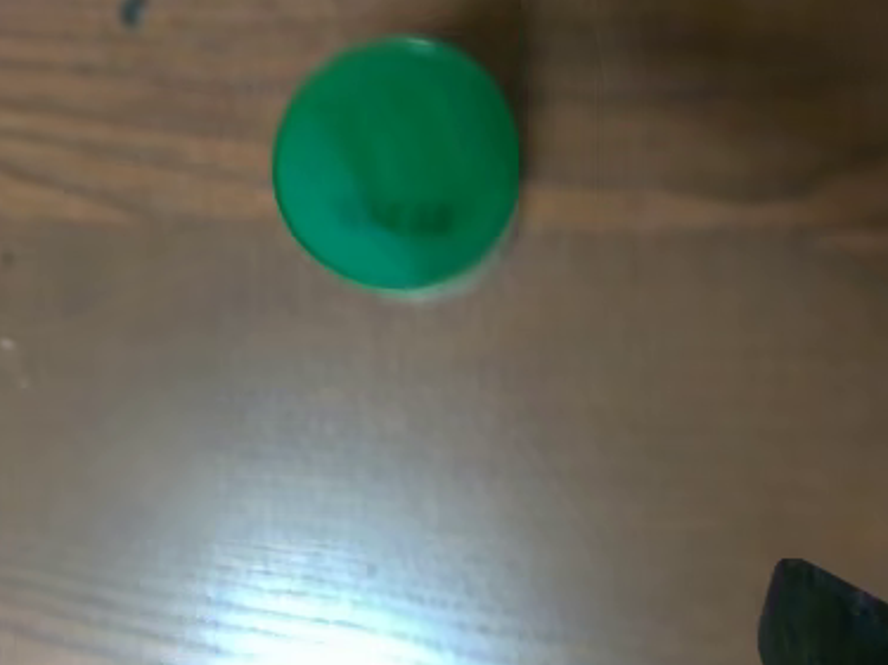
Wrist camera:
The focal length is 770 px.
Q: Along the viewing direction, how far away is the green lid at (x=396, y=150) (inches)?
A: 7.9
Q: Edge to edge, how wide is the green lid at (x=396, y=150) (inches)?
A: 2.5
